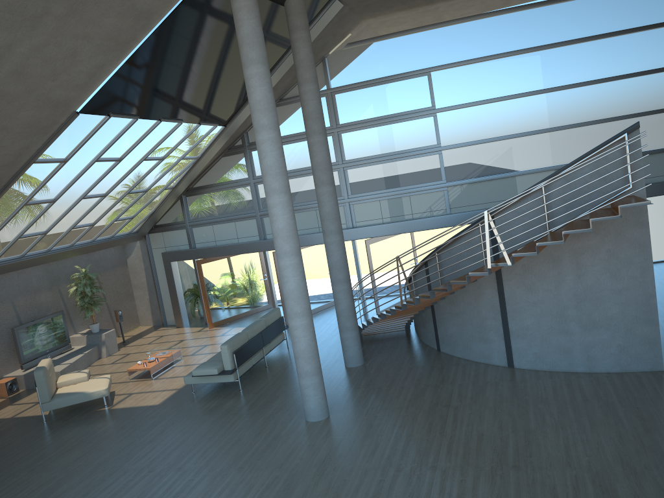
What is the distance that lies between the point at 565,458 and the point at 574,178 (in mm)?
3990

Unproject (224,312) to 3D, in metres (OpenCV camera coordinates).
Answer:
(-3.10, 1.82, 16.54)

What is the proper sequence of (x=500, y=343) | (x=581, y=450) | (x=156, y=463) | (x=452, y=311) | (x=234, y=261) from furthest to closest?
(x=234, y=261), (x=452, y=311), (x=500, y=343), (x=156, y=463), (x=581, y=450)

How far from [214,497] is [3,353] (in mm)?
8897

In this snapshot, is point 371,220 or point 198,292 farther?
point 198,292

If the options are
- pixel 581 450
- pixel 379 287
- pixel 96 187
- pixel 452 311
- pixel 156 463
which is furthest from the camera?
pixel 379 287

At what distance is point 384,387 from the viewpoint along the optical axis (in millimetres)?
9625

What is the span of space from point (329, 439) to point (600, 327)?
4.36m

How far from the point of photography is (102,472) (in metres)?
8.18

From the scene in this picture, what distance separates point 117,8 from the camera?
750cm

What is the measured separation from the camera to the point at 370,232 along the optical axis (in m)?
14.2

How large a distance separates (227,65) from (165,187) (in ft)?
16.0

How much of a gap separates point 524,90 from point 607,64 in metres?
1.90

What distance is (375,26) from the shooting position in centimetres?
1437

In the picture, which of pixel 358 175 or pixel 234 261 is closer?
pixel 358 175

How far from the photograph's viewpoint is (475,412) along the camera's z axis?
8102 mm

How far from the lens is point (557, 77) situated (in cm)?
1319

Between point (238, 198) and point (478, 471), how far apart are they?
10.7m

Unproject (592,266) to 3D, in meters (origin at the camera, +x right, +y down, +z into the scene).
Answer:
(3.87, 0.26, 8.53)

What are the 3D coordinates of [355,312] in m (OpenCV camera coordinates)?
(0.44, 1.20, 10.89)

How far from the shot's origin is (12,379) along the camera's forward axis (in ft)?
42.6

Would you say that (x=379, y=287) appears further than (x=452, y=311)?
Yes

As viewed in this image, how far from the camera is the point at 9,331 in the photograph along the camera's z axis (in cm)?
1357
